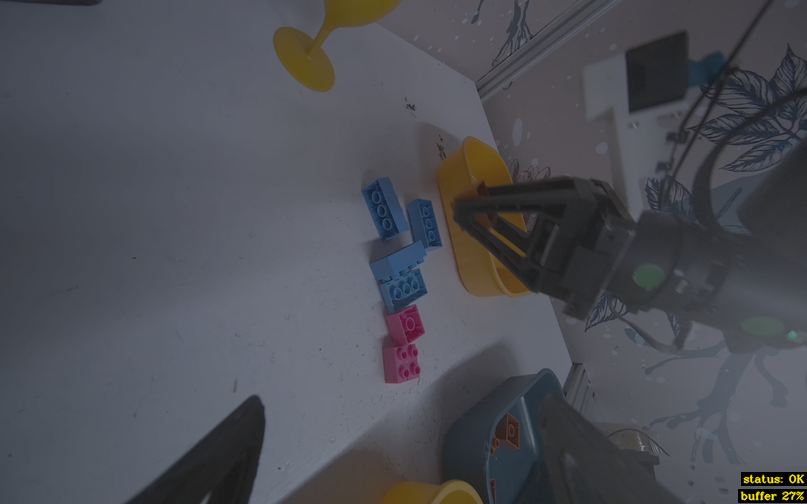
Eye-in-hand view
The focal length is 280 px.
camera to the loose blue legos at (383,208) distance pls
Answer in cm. Roughly 33.3 cm
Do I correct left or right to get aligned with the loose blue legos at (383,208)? Left
